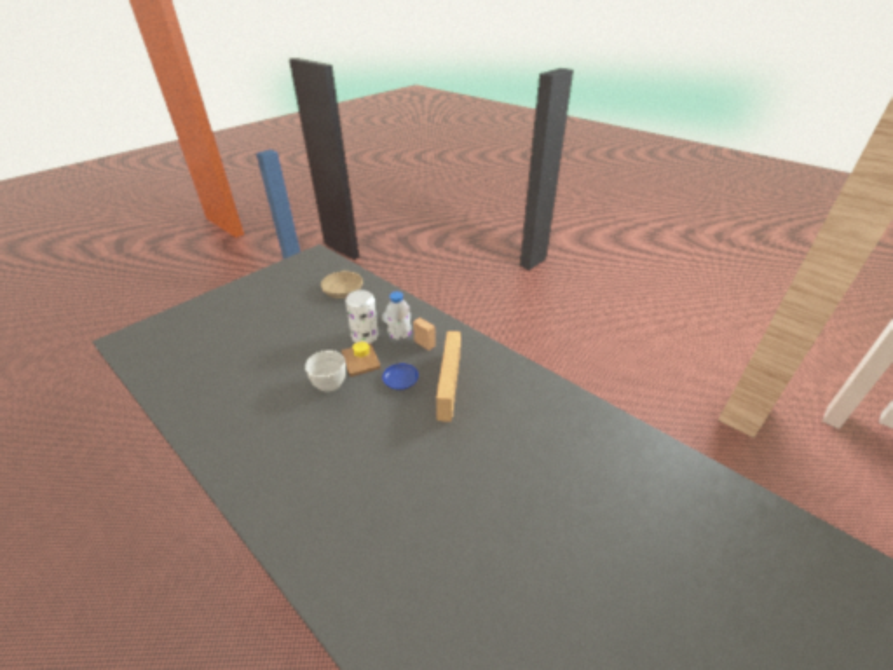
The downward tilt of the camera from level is 39 degrees.
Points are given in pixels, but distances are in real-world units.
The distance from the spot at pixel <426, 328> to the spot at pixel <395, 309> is 8.7 cm.
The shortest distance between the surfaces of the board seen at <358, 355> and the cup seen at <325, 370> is 1.4 cm.
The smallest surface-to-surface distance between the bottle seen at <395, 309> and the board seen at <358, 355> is 5.1 cm.
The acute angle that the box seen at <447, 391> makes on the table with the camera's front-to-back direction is 6 degrees.
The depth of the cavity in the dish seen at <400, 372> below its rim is 1.1 cm.
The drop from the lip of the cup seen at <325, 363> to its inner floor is 5.8 cm.
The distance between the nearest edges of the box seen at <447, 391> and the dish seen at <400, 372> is 5.6 cm.
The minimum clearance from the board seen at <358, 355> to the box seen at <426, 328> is 10.6 cm.
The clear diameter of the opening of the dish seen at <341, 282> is 11.1 cm.
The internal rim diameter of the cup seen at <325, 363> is 8.1 cm.
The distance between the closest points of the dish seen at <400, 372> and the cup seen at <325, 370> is 8.3 cm.
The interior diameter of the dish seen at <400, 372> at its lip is 7.9 cm.
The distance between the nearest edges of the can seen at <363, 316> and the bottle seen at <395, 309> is 2.7 cm.
